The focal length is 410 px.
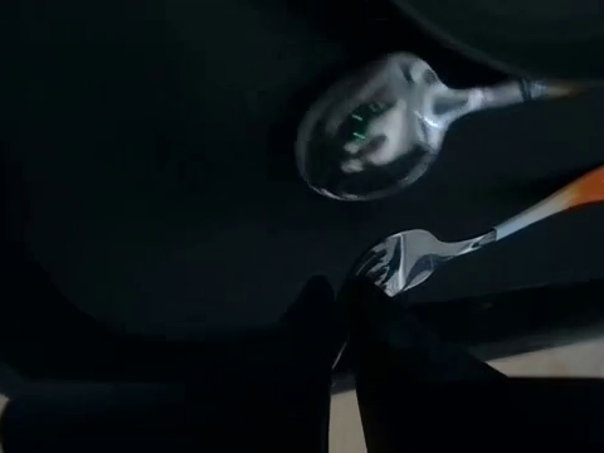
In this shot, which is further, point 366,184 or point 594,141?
point 594,141

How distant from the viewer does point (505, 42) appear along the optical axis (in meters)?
0.121

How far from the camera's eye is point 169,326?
14.2cm

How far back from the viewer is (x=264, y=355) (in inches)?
2.54

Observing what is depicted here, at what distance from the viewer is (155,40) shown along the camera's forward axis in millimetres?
113

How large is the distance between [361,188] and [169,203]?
60mm

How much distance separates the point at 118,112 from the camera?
0.116m

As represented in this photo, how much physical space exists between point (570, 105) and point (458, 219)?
61 millimetres

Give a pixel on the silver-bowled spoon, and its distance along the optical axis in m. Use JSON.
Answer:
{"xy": [376, 126], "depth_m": 0.119}

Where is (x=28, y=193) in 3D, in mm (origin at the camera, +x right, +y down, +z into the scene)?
(-78, -9, 117)

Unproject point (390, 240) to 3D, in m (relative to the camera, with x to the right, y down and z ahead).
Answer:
(0.034, 0.006, 0.154)

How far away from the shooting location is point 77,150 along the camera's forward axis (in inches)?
4.59

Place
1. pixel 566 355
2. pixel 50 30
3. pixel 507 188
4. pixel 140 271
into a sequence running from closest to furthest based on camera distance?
pixel 50 30 → pixel 140 271 → pixel 507 188 → pixel 566 355

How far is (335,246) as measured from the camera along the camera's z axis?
14.9cm

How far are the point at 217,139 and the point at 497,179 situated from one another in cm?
10.8

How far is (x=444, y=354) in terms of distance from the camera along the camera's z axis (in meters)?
0.066

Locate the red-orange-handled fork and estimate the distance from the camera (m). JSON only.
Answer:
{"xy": [500, 230], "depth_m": 0.167}

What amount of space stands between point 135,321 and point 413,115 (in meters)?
0.112
